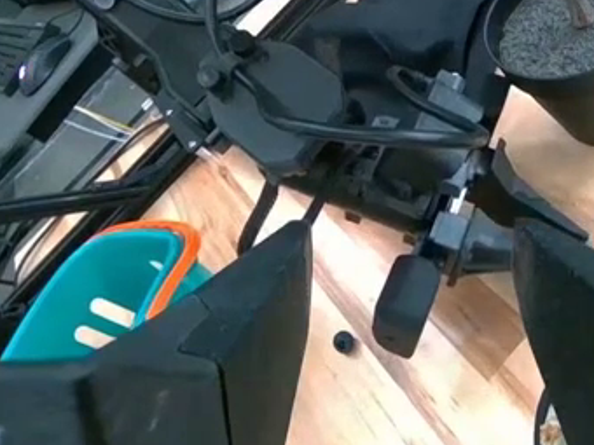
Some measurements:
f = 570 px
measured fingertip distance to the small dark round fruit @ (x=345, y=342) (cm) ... 33
